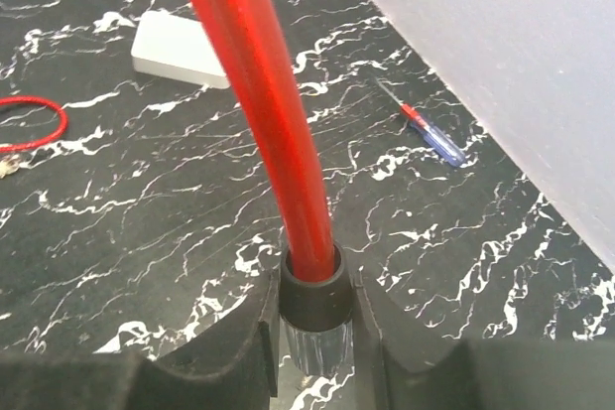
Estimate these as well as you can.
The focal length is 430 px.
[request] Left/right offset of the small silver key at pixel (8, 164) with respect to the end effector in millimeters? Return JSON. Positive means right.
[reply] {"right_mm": -277}
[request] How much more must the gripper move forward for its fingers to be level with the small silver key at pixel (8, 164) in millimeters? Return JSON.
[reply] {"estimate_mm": 204}
